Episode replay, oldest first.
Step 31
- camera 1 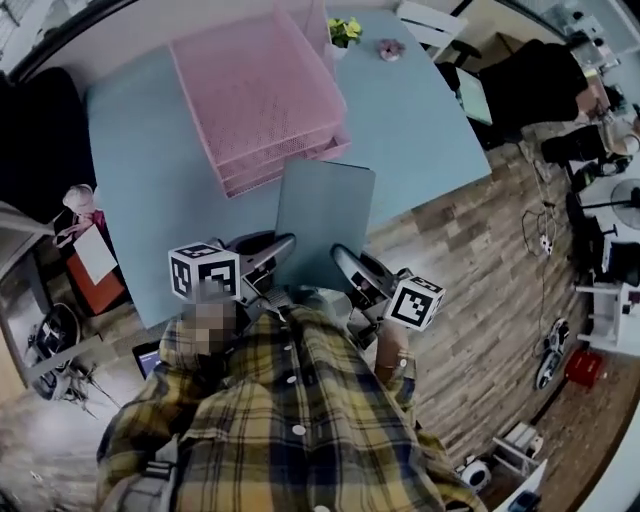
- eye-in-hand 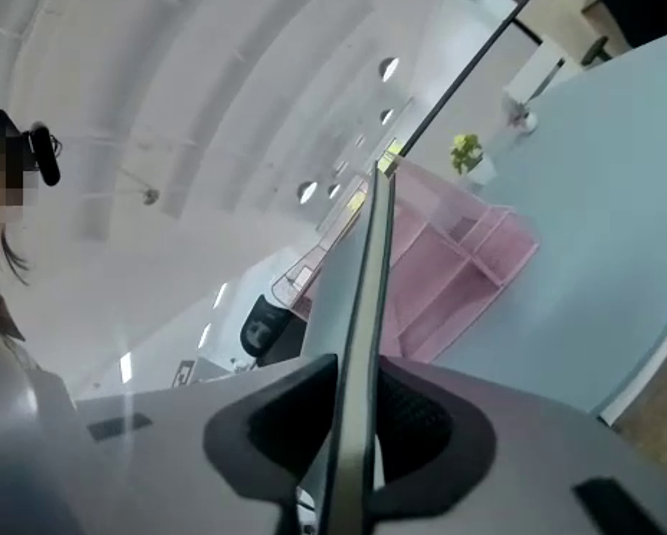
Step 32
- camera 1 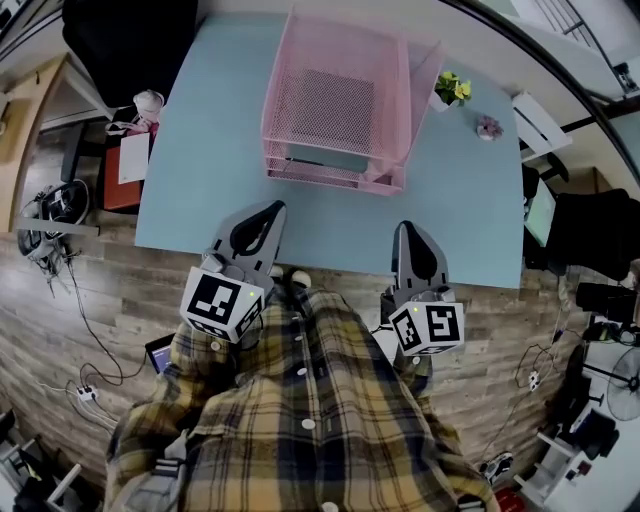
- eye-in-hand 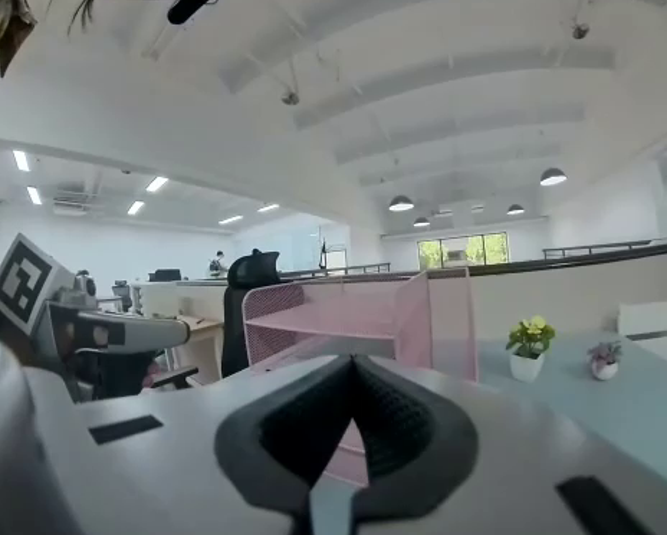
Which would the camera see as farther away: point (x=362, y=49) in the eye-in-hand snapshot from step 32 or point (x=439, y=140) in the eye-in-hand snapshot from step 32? point (x=439, y=140) in the eye-in-hand snapshot from step 32
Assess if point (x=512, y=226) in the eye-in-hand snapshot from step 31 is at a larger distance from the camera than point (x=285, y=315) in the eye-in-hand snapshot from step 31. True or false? false
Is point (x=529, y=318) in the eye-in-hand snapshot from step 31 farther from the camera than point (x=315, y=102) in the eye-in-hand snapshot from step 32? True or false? false
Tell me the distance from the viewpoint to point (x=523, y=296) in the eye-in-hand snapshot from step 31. 8.9 in
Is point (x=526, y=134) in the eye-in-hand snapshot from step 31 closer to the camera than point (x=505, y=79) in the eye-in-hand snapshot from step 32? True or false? true
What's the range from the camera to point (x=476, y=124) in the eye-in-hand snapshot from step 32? 106.7 in
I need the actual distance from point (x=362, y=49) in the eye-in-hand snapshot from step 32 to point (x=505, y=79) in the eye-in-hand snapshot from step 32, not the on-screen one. 78.1 in
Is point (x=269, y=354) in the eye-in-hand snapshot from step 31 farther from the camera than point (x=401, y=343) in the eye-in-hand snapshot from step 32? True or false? true
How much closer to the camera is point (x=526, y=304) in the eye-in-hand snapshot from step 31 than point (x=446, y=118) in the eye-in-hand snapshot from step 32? 102.1 in
